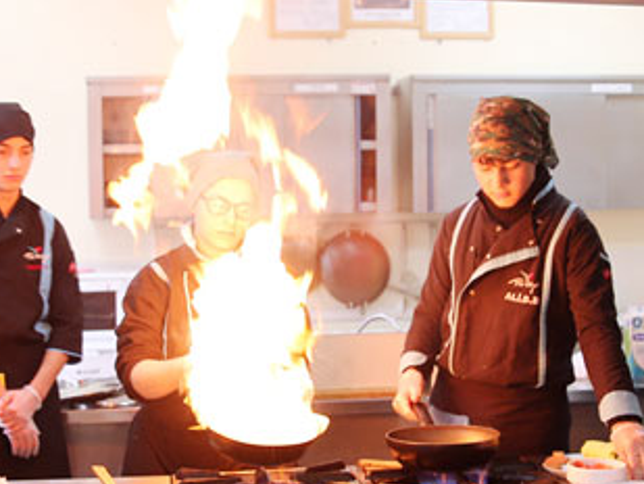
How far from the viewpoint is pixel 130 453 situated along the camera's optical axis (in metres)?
3.63

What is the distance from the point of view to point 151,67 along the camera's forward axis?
6.70 metres

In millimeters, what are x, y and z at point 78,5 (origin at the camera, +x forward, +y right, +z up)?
(6636, -1442, 1402)

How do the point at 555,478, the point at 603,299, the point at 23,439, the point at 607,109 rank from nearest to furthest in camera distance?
the point at 555,478, the point at 603,299, the point at 23,439, the point at 607,109

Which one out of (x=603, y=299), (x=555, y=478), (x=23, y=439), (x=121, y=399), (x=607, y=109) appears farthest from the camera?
(x=607, y=109)

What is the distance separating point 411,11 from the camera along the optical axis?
6.81 meters

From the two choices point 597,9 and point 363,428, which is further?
point 597,9

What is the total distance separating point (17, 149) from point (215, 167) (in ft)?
2.64

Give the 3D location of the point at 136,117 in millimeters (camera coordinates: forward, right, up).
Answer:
(6217, -1030, 691)

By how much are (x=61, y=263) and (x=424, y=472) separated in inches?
84.9

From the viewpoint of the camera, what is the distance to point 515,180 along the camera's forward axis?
3202mm

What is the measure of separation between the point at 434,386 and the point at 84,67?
3967 millimetres

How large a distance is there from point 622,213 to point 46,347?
4.15 meters

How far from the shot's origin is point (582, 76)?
21.6 ft

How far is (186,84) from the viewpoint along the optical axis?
4807 mm

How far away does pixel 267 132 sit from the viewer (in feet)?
20.7

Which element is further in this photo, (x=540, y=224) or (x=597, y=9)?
(x=597, y=9)

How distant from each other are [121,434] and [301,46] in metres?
3.30

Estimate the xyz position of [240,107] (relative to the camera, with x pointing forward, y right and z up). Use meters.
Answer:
(6.28, -0.46, 0.76)

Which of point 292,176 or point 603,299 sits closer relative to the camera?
point 603,299

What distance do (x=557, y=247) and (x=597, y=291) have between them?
17 centimetres

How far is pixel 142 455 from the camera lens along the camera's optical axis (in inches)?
137

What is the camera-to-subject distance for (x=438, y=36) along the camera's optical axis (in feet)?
22.3
